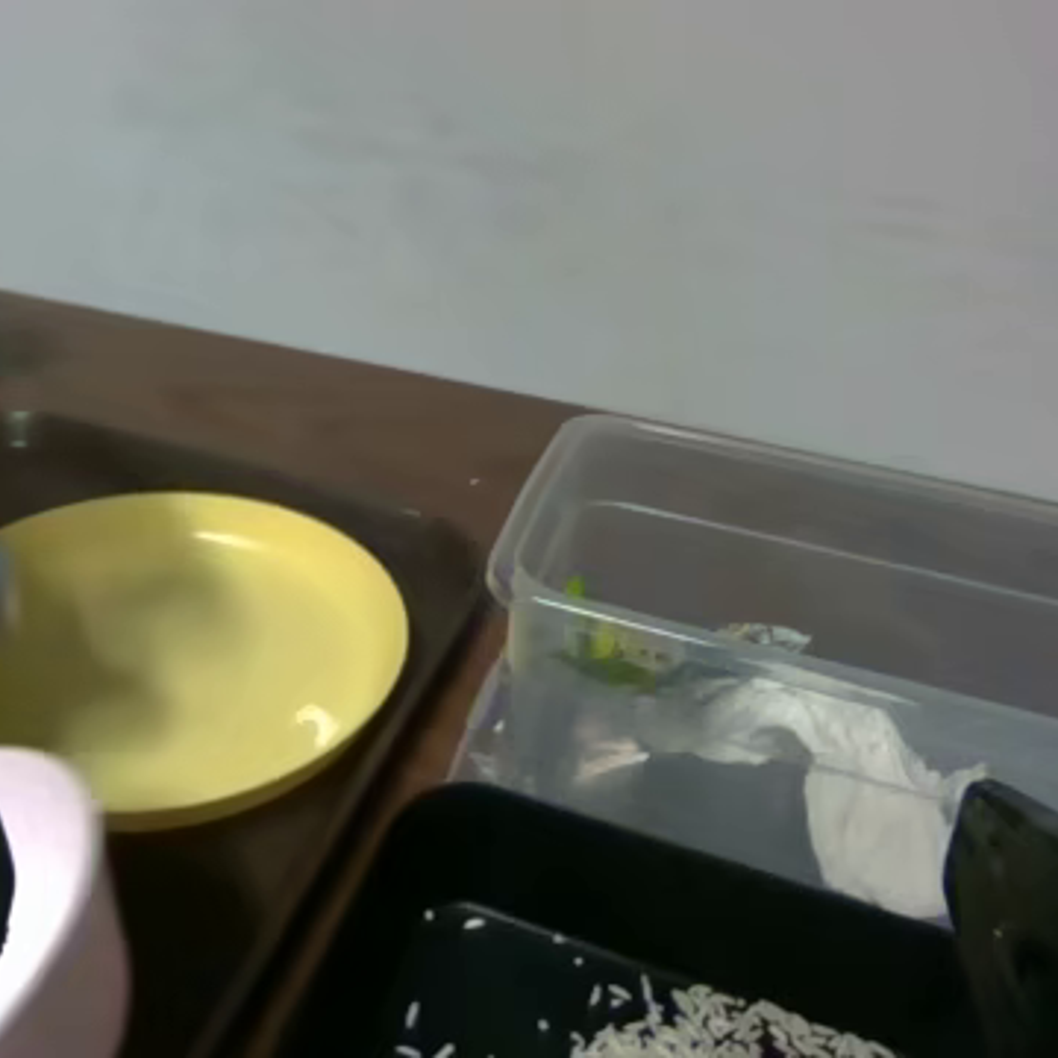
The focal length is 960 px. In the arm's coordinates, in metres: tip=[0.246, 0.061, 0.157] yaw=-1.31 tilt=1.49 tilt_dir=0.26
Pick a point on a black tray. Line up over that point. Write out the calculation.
Black tray: pixel (601, 909)
Where the gripper would land: below the image
Offset right in the image ≈ 0.050 m
Offset up in the image ≈ 0.118 m
Image right, in the arm's axes = (cos(yaw), sin(yaw)) = (cos(-1.31), sin(-1.31)) = (0.258, -0.966)
Image up, in the arm's axes = (-sin(yaw), cos(yaw)) = (0.966, 0.258)
Move = offset right × image right + offset up × image up = 0.050 × (0.258, -0.966) + 0.118 × (0.966, 0.258) = (0.127, -0.018) m
Goal = tip + move = (0.246, 0.061) + (0.127, -0.018) = (0.373, 0.043) m
Length of the move = √(0.127² + (-0.018)²) = 0.128 m
Already lined up (within 0.02 m)? 0.128 ≥ 0.02, so no
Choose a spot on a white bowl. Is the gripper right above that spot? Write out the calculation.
White bowl: pixel (60, 983)
Where the gripper would land: below the image
Offset right in the image ≈ -0.077 m
Offset up in the image ≈ 0.061 m
Image right, in the arm's axes = (cos(yaw), sin(yaw)) = (cos(-1.31), sin(-1.31)) = (0.258, -0.966)
Image up, in the arm's axes = (-sin(yaw), cos(yaw)) = (0.966, 0.258)
Move = offset right × image right + offset up × image up = -0.077 × (0.258, -0.966) + 0.061 × (0.966, 0.258) = (0.039, 0.090) m
Goal = tip + move = (0.246, 0.061) + (0.039, 0.090) = (0.285, 0.151) m
Length of the move = √(0.039² + 0.090²) = 0.098 m
Lined up (within 0.02 m)? 0.098 ≥ 0.02, so no
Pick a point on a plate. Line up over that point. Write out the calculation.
Plate: pixel (189, 665)
Where the gripper would land: below the image
Offset right in the image ≈ -0.093 m
Offset up in the image ≈ 0.221 m
Image right, in the arm's axes = (cos(yaw), sin(yaw)) = (cos(-1.31), sin(-1.31)) = (0.258, -0.966)
Image up, in the arm's axes = (-sin(yaw), cos(yaw)) = (0.966, 0.258)
Move = offset right × image right + offset up × image up = -0.093 × (0.258, -0.966) + 0.221 × (0.966, 0.258) = (0.189, 0.147) m
Goal = tip + move = (0.246, 0.061) + (0.189, 0.147) = (0.435, 0.208) m
Length of the move = √(0.189² + 0.147²) = 0.239 m
Already lined up (within 0.02 m)? 0.239 ≥ 0.02, so no
